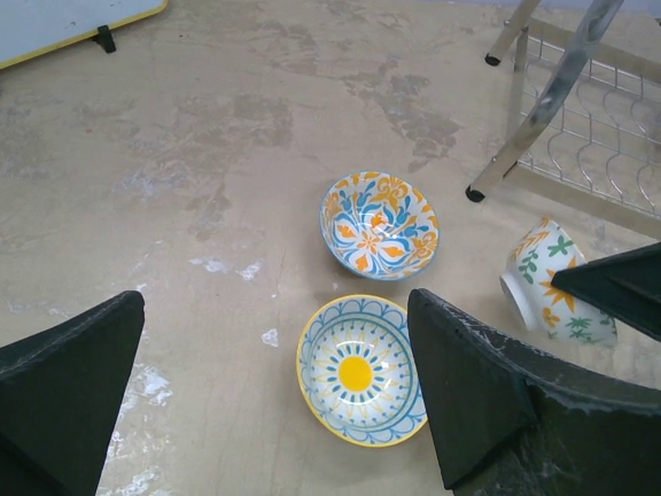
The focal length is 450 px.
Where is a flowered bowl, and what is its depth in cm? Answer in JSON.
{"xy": [356, 370], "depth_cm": 40.8}
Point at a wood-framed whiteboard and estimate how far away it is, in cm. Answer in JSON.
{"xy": [7, 5], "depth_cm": 48.5}
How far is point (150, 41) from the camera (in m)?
0.584
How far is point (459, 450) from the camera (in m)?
0.098
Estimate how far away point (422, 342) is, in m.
0.129
